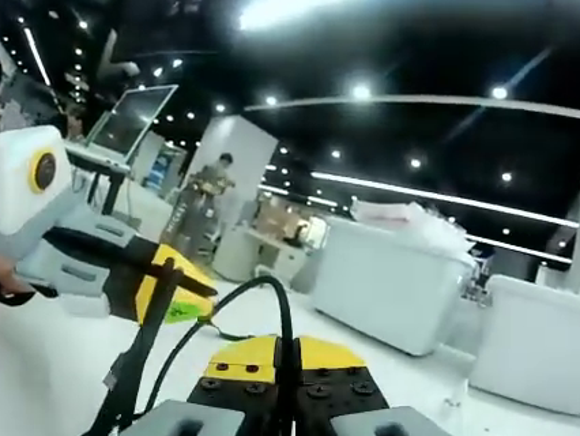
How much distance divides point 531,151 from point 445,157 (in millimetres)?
1391

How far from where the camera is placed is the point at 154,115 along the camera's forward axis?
64.0cm

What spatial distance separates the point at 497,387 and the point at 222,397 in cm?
63.3

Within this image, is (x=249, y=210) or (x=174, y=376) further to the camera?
(x=249, y=210)

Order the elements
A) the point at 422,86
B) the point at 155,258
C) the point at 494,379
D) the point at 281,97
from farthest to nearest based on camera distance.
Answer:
the point at 281,97 > the point at 422,86 > the point at 494,379 > the point at 155,258

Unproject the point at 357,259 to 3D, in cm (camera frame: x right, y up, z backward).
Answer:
(17.8, -11.2, -74.7)

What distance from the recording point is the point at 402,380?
43.5cm

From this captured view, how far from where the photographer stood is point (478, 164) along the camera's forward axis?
3460mm

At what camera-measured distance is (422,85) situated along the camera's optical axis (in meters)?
2.68

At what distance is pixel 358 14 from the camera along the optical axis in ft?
7.07

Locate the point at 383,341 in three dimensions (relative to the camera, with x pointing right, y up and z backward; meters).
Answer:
(0.242, -0.329, -0.682)

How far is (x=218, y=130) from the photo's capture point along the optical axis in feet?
16.84

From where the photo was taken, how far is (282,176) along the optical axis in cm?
582.3

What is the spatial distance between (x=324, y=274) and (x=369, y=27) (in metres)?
2.55

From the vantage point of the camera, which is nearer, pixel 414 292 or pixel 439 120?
pixel 414 292

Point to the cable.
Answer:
(283, 308)

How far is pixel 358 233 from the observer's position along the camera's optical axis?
0.75 metres

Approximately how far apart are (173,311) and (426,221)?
0.63 meters
